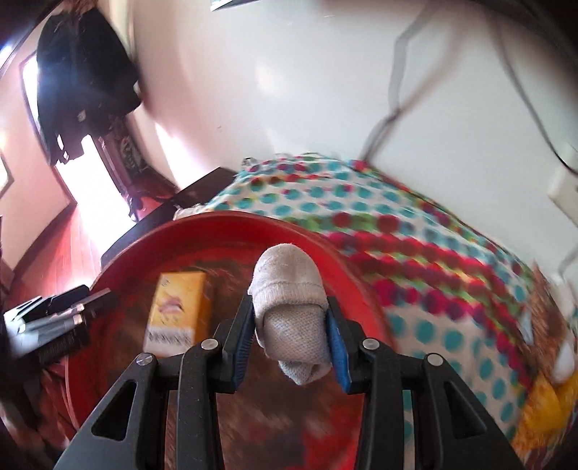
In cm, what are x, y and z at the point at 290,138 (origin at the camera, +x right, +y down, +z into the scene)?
(0.4, -22.0, 42.0)

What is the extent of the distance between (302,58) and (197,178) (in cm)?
79.5

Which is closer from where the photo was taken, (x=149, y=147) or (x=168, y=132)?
(x=168, y=132)

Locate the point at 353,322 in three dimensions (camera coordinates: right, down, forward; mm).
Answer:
(28, 33, 90)

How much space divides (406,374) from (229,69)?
1.914 ft

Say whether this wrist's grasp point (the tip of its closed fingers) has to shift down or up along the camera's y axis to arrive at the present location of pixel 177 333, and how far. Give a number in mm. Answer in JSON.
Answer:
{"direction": "down", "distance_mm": 38}

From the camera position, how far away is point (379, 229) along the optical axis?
260mm

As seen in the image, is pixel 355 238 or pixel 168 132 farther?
pixel 168 132

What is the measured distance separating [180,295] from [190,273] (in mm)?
25

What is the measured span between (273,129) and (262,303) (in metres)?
0.433

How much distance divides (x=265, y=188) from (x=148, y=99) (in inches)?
42.53

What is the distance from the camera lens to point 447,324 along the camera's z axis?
6.80 inches

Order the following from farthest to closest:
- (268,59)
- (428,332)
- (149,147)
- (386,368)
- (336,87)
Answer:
(149,147), (268,59), (336,87), (428,332), (386,368)

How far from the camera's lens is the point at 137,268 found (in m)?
0.232

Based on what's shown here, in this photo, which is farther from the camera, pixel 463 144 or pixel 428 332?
pixel 463 144

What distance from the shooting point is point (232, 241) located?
255 millimetres

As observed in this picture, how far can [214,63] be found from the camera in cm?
39.3

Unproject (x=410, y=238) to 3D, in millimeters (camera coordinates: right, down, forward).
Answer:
(152, -9, 247)

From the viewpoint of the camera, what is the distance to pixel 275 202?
306mm

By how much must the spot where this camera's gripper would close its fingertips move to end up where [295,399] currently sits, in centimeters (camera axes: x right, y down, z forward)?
(0.5, 8.8, 2.0)

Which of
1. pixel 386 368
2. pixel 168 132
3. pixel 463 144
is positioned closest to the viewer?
pixel 386 368

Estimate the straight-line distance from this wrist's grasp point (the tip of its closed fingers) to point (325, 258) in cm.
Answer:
8.1

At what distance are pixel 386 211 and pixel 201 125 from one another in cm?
64.9

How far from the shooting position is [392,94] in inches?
9.00

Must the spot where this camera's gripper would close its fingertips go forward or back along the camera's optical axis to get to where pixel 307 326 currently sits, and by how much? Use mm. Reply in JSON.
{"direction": "back", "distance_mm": 35}

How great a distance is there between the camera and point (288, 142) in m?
0.431

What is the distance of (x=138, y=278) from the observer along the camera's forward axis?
0.232m
